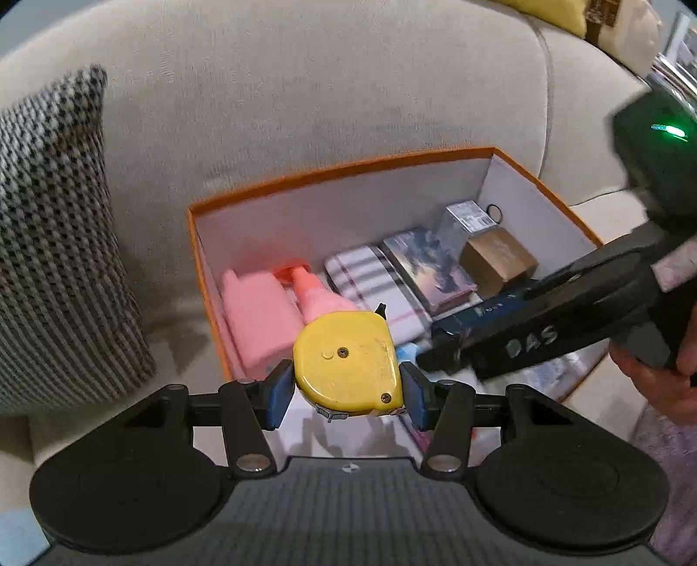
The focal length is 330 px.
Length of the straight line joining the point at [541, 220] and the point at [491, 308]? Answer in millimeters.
around 102 mm

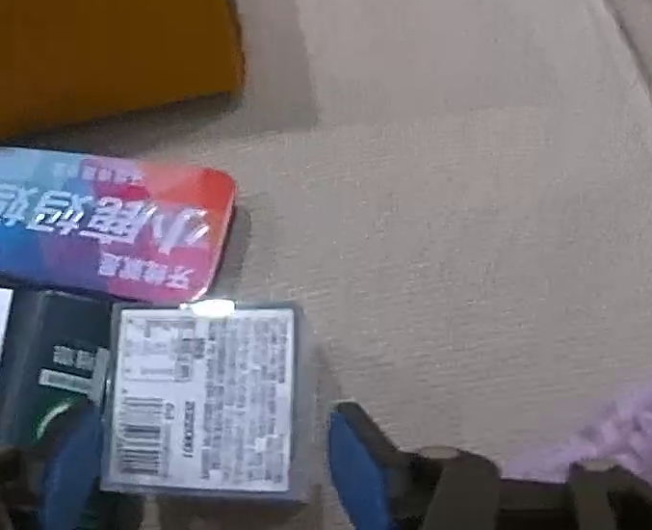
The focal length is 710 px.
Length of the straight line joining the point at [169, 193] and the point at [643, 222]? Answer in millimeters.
around 136 mm

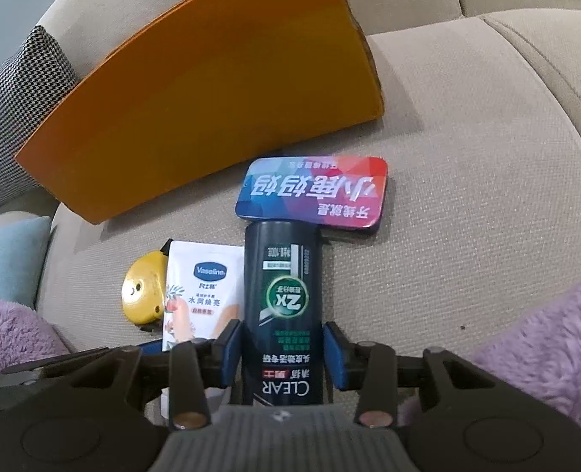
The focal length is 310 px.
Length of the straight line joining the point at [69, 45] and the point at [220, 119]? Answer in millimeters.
around 385 mm

